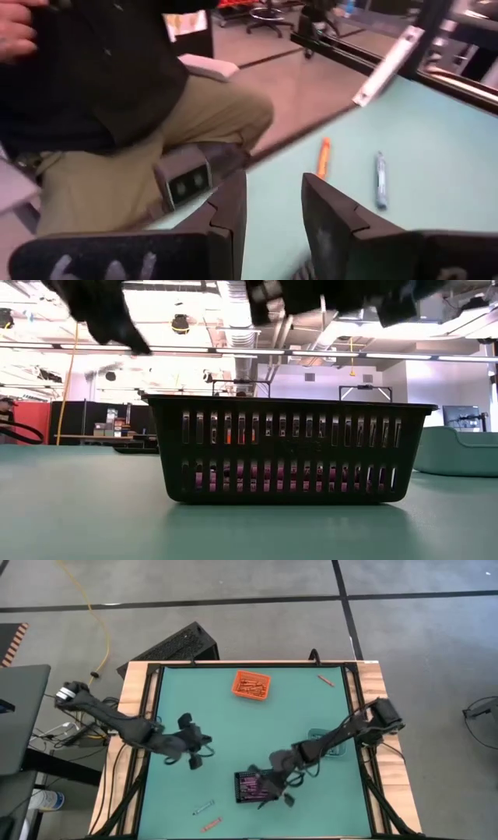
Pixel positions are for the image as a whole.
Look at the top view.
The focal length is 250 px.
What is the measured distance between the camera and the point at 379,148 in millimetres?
334

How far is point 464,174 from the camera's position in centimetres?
30.3

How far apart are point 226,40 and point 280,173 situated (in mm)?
2806

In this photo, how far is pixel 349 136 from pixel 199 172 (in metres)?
0.218

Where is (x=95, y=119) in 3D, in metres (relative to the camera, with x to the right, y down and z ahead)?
(-0.244, -0.037, 0.388)

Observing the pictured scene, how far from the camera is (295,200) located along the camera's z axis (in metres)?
0.266

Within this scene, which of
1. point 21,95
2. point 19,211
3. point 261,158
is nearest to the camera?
point 261,158

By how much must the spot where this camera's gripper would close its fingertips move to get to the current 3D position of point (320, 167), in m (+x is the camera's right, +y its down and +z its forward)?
(0.069, 0.011, 0.189)

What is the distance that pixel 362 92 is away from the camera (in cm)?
43.0

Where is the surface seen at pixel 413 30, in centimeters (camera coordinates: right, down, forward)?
(26.5, -18.6, 41.4)

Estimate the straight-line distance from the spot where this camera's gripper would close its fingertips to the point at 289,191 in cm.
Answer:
17.0

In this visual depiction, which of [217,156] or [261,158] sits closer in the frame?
[217,156]

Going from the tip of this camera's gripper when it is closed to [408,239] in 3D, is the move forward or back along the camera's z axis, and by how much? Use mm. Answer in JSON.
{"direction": "back", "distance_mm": 67}

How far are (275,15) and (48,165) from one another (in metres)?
3.313

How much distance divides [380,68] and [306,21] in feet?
0.784

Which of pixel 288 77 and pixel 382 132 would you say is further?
pixel 288 77

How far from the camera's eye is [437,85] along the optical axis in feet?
1.521

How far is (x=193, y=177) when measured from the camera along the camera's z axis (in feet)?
0.763

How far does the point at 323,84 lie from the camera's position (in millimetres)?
2198

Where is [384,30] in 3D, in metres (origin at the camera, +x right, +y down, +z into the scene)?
(1.290, -1.101, 2.455)

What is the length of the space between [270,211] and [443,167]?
8.98 inches

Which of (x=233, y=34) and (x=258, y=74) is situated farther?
(x=233, y=34)

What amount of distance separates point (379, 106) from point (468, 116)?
0.135 m

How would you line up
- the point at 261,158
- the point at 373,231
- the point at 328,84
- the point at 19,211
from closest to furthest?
the point at 373,231 → the point at 261,158 → the point at 19,211 → the point at 328,84

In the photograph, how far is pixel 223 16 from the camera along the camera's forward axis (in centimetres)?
305.8

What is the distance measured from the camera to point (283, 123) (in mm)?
1757

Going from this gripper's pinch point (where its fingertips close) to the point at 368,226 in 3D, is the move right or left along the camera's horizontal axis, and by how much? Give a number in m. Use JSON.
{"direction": "right", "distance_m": 0.018}
